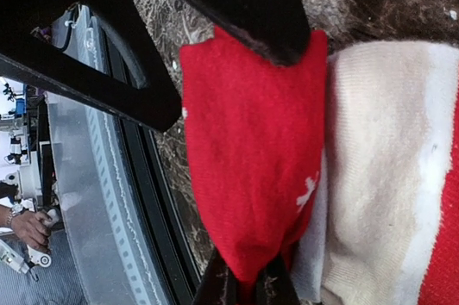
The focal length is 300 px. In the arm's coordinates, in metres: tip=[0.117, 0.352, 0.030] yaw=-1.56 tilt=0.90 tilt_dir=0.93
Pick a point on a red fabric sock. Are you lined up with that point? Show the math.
Red fabric sock: at (254, 113)
Where the gripper would land, going straight down: (281, 238)
Gap right in the image ≈ 0.008 m (as if seen from straight overhead; perspective puts the point's pixel left of the landing spot)
Gap up in the image ≈ 0.039 m
Image right, in the arm's axes = (cos(yaw), sin(yaw)) = (cos(-1.56), sin(-1.56)) = (0.011, -1.000)
Image up, in the arm's axes = (-sin(yaw), cos(yaw)) = (1.000, 0.011)
Move = gap right * image right + gap up * image up = 0.008 * (0.011, -1.000) + 0.039 * (1.000, 0.011) = (0.039, -0.008) m
Target = tip + move = (0.117, 0.352) + (0.039, -0.008) = (0.156, 0.344) m
Length of the move = sqrt(0.039^2 + (-0.008)^2) = 0.040 m
Lined up (within 0.02 m)? 0.040 >= 0.02, so no
